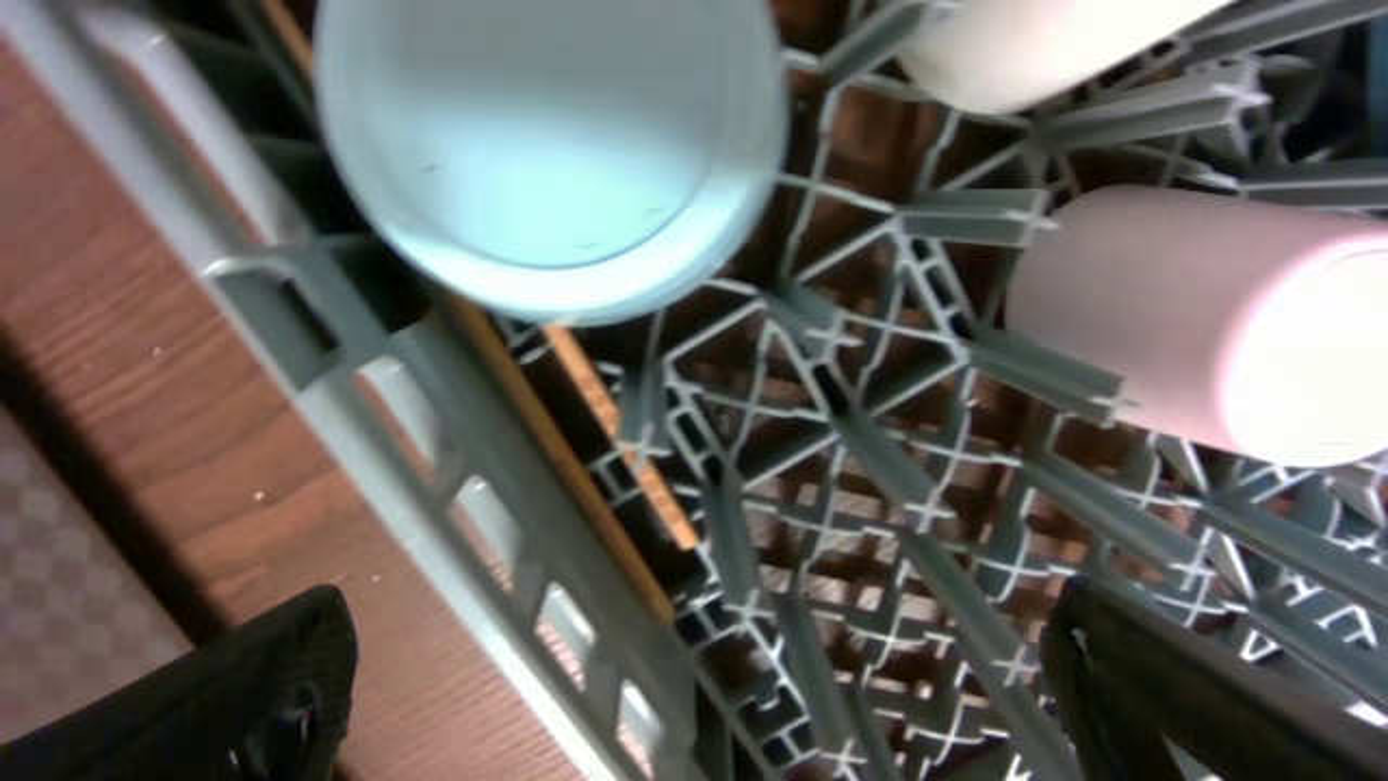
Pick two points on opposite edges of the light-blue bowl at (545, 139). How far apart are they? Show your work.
True size ≈ 9.8 cm
Edge pixels: (335, 162), (781, 162)
Apparent size = 781 - 335 = 446 px
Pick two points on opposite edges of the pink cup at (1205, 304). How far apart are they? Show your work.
True size ≈ 6.5 cm
Edge pixels: (1186, 440), (1222, 195)
Apparent size = √((1222 - 1186)² + (440 - 195)²) = 248 px
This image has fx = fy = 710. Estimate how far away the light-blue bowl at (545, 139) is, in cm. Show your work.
Depth = focal length × true size / apparent size = 710 × 9.8 / 446 = 15.6 cm
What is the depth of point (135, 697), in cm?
6.4
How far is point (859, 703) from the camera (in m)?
0.276
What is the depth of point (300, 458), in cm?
26.1
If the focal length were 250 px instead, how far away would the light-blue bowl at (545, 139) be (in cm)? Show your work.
Depth = focal length × true size / apparent size = 250 × 9.8 / 446 = 5.5 cm
